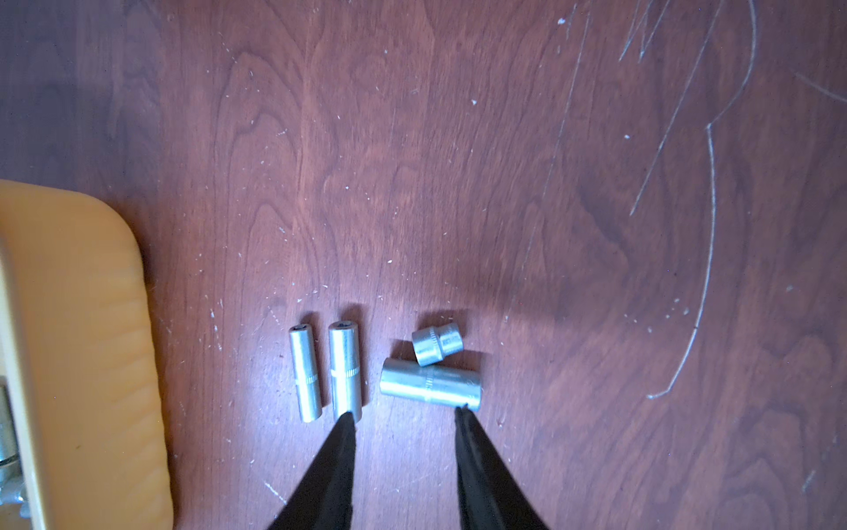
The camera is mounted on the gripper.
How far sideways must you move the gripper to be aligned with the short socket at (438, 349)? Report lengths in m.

Laterally, the short socket at (438, 349) lies away from the gripper tips by 0.011 m to the right.

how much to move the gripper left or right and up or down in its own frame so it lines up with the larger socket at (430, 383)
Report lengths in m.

To center the larger socket at (430, 383) on the tool axis, the gripper moves 0.008 m to the right and 0.021 m down.

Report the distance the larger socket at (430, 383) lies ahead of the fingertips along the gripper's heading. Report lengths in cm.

In the gripper's forward direction, the gap from the tips to the larger socket at (430, 383) measures 3.8 cm.

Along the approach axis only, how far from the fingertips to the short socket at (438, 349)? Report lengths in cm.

Looking down the gripper's axis, the fingertips are behind the short socket at (438, 349) by 4.2 cm.

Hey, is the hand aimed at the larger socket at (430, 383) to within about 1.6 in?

yes

